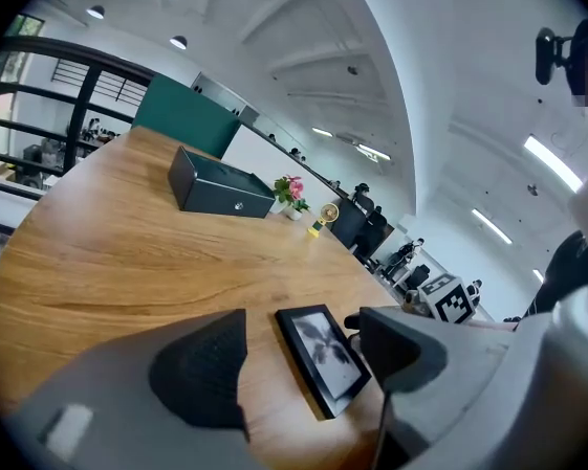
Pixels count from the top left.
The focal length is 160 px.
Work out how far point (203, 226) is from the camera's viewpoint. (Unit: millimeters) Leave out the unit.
273
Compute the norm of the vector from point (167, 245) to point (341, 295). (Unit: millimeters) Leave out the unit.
377
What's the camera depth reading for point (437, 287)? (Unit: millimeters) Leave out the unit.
181
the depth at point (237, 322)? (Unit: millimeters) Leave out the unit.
74
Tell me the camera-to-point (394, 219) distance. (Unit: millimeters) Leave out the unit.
4103
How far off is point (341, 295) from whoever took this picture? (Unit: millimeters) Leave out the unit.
377
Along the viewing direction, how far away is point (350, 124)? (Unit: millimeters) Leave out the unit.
3903
